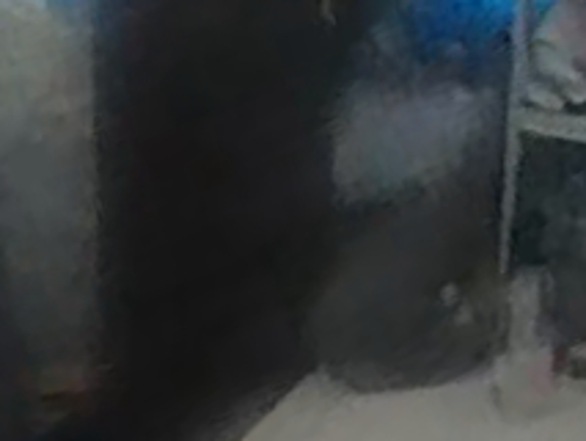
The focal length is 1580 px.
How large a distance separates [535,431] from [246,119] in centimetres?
47.7

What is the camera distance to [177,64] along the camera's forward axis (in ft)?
6.00

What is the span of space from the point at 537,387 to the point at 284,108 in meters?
0.42

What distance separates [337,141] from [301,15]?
15.4 cm

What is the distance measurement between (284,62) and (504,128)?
0.859ft

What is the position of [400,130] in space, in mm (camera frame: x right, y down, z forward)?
(119, -100, 1759)

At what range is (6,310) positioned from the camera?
1.97 meters

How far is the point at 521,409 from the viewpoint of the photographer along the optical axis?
1697 millimetres

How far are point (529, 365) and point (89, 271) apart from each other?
56.2 cm

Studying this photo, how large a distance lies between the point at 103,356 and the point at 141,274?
118 millimetres

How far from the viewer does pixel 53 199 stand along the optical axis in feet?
6.31

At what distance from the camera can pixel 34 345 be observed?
1.97 meters

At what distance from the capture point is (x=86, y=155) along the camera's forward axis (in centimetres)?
189.8

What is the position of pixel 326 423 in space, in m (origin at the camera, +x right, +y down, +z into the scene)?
(0.036, 0.225, 1.779)

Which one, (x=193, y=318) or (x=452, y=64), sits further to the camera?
(x=193, y=318)

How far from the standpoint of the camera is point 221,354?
191.7 centimetres

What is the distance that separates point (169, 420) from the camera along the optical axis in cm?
195.0

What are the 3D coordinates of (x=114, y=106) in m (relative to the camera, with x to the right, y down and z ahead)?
(-0.213, -0.136, 1.867)

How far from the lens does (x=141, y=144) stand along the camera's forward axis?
6.148 feet
